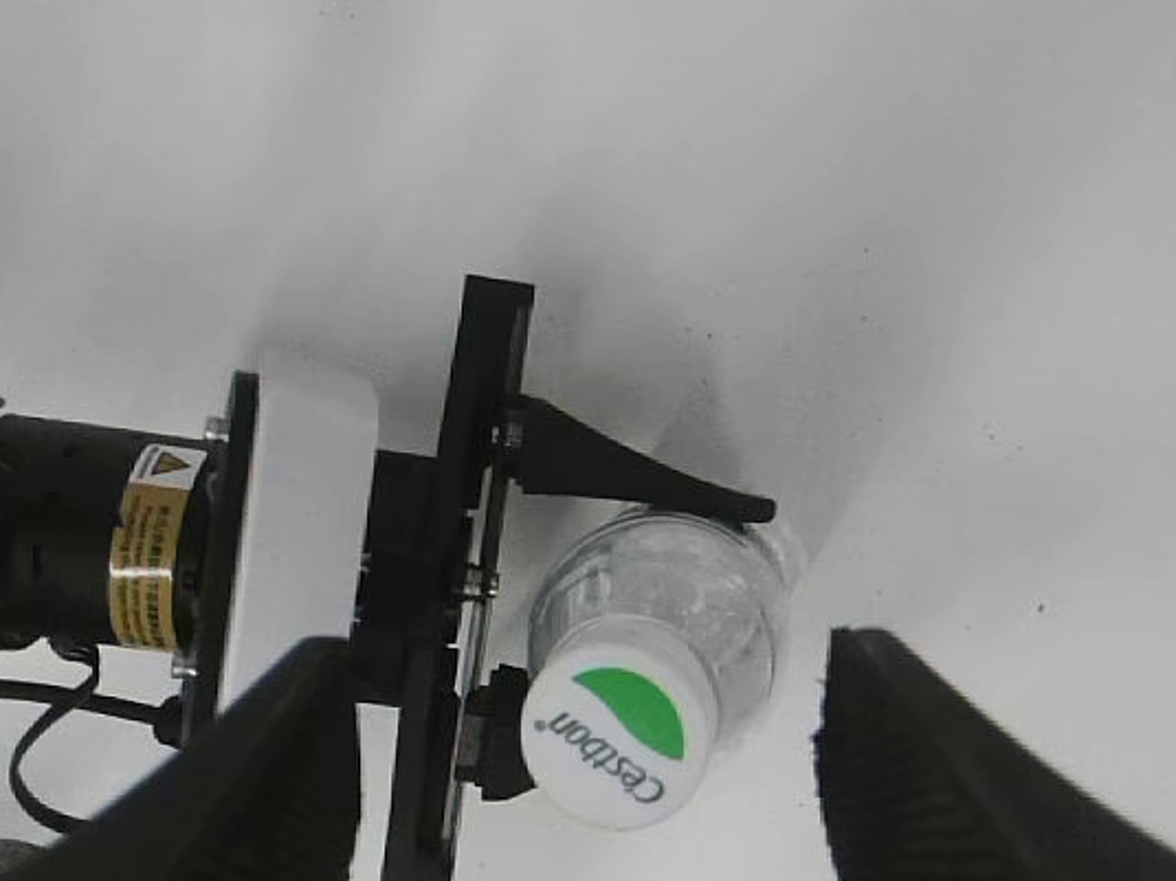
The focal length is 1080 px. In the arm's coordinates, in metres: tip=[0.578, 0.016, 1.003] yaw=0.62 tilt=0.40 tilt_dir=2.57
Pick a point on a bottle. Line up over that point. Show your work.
Bottle: pixel (656, 642)
Spot straight below the gripper: (645, 616)
Offset right in the picture: about 0.002 m
Offset up in the picture: about -0.004 m
Picture right, in the arm's axes = (cos(yaw), sin(yaw)) = (cos(0.62), sin(0.62)) = (0.814, 0.581)
Picture up, in the arm's axes = (-sin(yaw), cos(yaw)) = (-0.581, 0.814)
Move = offset right * picture right + offset up * picture up = 0.002 * (0.814, 0.581) + (-0.004) * (-0.581, 0.814) = (0.004, -0.002) m
Target = tip + move = (0.578, 0.016) + (0.004, -0.002) = (0.582, 0.014) m
Length of the move = sqrt(0.004^2 + (-0.002)^2) = 0.004 m
Already lined up (within 0.02 m)? 0.004 < 0.02, so yes
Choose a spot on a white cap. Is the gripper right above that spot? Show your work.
White cap: pixel (623, 701)
Spot straight below the gripper: (645, 616)
Offset right in the picture: about -0.003 m
Offset up in the picture: about -0.013 m
Picture right, in the arm's axes = (cos(yaw), sin(yaw)) = (cos(0.62), sin(0.62)) = (0.814, 0.581)
Picture up, in the arm's axes = (-sin(yaw), cos(yaw)) = (-0.581, 0.814)
Move = offset right * picture right + offset up * picture up = -0.003 * (0.814, 0.581) + (-0.013) * (-0.581, 0.814) = (0.005, -0.012) m
Target = tip + move = (0.578, 0.016) + (0.005, -0.012) = (0.583, 0.004) m
Length of the move = sqrt(0.005^2 + (-0.012)^2) = 0.013 m
Lined up (within 0.02 m)? 0.013 < 0.02, so yes
